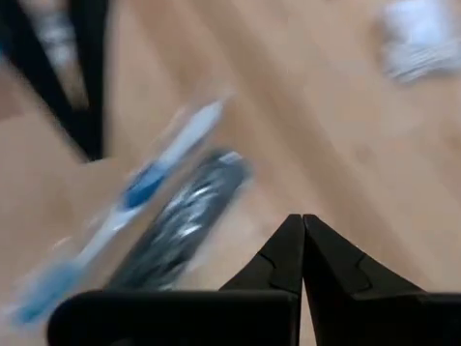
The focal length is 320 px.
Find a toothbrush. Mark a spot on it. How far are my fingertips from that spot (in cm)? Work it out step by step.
Where the fingertips would meet: at (302, 226), depth ≈ 10.9 cm
Toothbrush: at (56, 282), depth ≈ 15.7 cm
Ahead = object depth - fingertip depth = 15.7 - 10.9 = 4.8 cm
Right of the fingertips ≈ -11.9 cm
Down from the fingertips ≈ 3.7 cm
Straight-line distance = sqrt(ahead^2 + right^2 + down^2) = sqrt(4.8^2 + (-11.9)^2 + 3.7^2) = 13.4 cm
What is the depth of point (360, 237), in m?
0.210
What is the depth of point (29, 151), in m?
0.181
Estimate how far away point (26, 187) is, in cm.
17.2
